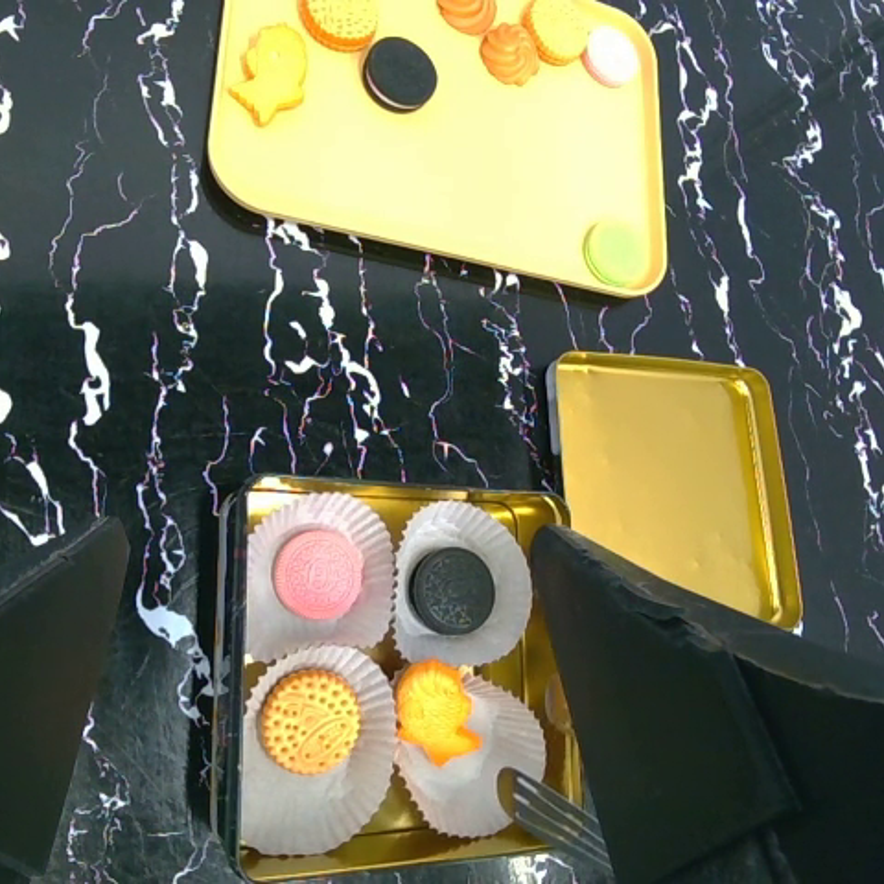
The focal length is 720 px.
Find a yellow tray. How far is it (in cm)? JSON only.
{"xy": [496, 175], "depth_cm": 45.7}
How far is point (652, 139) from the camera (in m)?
0.502
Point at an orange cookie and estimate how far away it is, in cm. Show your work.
Pixel: (312, 709)
Edge pixels: (310, 671), (310, 774)
Apparent size = 774 - 671 = 103 px
Real size ≈ 4.8 cm
Distance from the camera = focal length * real size / apparent size = 720 * 4.8 / 103 = 33.6 cm
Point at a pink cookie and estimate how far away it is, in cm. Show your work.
Pixel: (317, 562)
Edge pixels: (317, 529), (317, 619)
Apparent size = 619 - 529 = 90 px
Real size ≈ 4.4 cm
Distance from the camera = focal length * real size / apparent size = 720 * 4.4 / 90 = 35.2 cm
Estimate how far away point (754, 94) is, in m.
0.561
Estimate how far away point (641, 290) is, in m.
0.464
